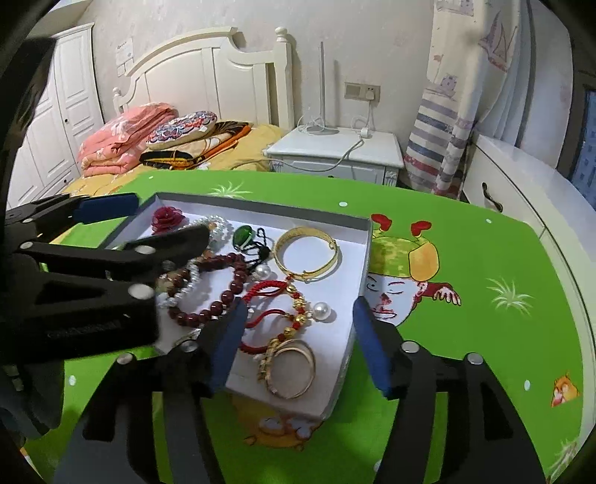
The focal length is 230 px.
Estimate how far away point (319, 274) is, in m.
0.19
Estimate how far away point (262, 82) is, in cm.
94.9
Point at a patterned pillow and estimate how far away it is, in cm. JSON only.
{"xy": [193, 126], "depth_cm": 83.4}
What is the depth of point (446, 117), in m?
0.58
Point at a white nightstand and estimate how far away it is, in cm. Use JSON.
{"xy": [377, 162], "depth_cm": 74.2}
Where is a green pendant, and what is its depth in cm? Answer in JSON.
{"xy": [243, 237], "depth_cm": 23.0}
